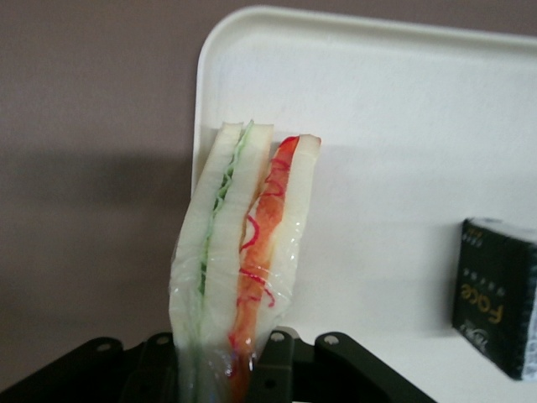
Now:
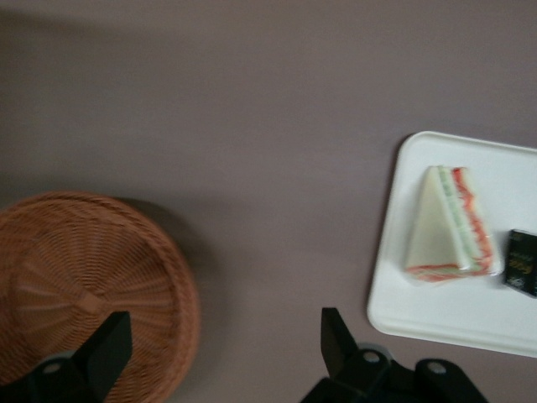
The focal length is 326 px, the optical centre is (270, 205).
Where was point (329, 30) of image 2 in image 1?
out of view
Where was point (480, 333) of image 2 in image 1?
out of view
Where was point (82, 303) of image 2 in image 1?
out of view
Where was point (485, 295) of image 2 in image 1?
[421, 350]
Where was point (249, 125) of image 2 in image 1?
out of view
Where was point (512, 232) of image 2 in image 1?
[465, 225]
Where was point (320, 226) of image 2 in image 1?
[67, 245]
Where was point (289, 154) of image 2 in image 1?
out of view
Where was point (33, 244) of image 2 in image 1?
out of view
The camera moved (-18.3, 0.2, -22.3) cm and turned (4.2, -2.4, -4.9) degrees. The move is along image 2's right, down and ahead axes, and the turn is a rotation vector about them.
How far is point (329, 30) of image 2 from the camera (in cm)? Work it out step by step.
Same point in image 1: out of view, so can't triangulate
Depth ≈ 40.0 cm
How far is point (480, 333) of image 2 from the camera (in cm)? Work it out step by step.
Same point in image 1: out of view, so can't triangulate
Depth ≈ 43.2 cm
